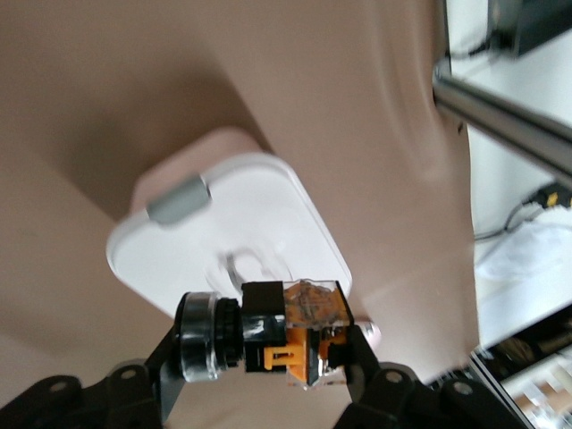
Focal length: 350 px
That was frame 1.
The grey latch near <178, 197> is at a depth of 35.2 centimetres.
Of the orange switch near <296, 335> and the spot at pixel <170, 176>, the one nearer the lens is the orange switch near <296, 335>.
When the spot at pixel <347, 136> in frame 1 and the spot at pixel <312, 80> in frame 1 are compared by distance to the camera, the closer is the spot at pixel <312, 80> in frame 1.
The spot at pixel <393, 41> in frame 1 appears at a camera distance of 48.5 centimetres.
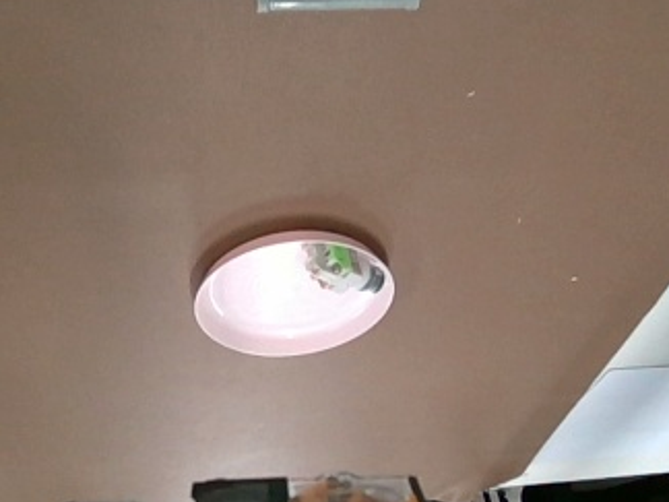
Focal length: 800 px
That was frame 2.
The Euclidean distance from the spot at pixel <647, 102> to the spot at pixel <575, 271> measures 21.6 centimetres.
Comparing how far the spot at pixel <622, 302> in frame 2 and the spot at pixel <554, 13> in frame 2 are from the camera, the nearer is the spot at pixel <554, 13> in frame 2.
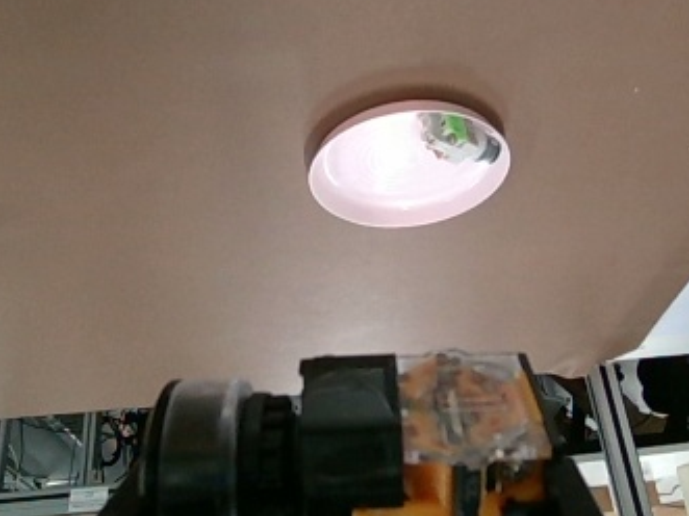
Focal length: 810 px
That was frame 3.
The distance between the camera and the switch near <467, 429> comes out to 13.3 centimetres.
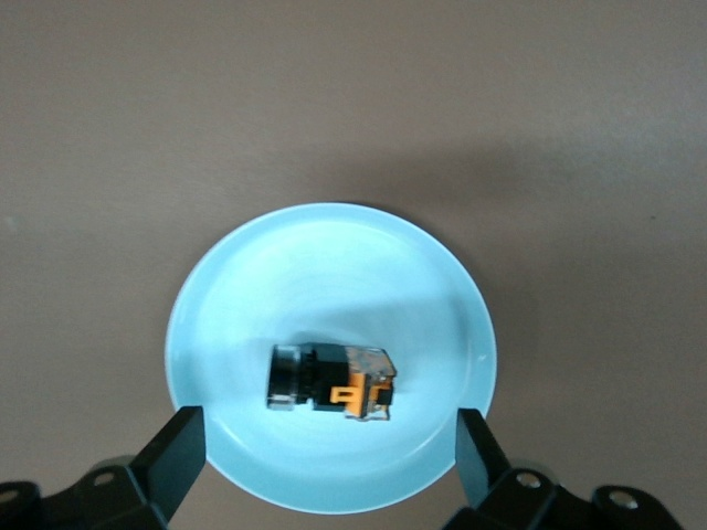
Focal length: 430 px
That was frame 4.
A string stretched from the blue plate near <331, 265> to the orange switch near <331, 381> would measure 6.4 centimetres.
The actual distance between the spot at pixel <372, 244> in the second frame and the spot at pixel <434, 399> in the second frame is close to 33.8 centimetres.
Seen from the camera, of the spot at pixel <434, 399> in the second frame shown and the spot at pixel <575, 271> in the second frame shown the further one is the spot at pixel <434, 399> in the second frame shown.
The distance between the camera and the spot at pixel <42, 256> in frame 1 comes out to 51.5 centimetres.
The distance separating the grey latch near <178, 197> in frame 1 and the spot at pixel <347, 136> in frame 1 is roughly 31.1 centimetres.
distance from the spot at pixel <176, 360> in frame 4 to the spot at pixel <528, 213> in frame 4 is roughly 21.7 centimetres
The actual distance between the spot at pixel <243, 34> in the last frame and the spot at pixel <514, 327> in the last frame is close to 22.3 centimetres.
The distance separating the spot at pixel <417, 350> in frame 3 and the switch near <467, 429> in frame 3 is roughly 102.3 centimetres.
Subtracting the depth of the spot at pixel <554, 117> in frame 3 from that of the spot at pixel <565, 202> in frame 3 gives 13.0 centimetres.
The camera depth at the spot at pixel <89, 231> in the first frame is 51.5 centimetres.
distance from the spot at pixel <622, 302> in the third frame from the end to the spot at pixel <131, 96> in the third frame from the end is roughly 56.3 centimetres
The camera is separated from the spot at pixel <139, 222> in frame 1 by 35.9 centimetres.
